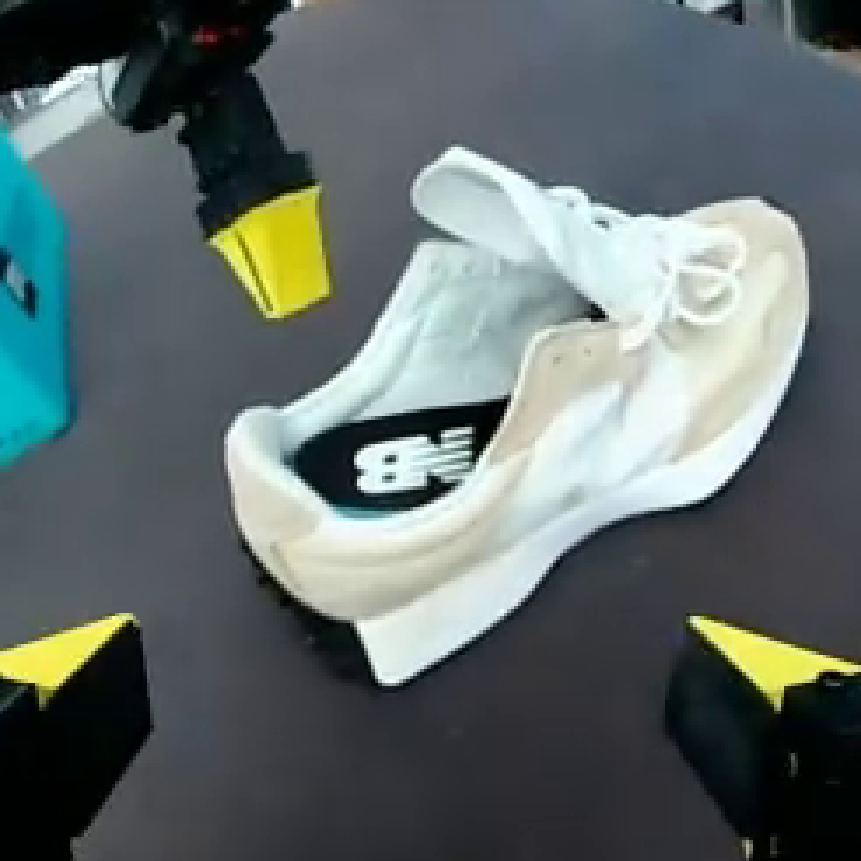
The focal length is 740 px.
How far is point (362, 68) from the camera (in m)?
0.74
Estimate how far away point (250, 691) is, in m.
0.30
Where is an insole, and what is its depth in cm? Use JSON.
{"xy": [393, 463], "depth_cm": 27.0}
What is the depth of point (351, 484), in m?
0.26
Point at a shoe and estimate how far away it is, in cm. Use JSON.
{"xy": [572, 369], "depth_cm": 24.1}
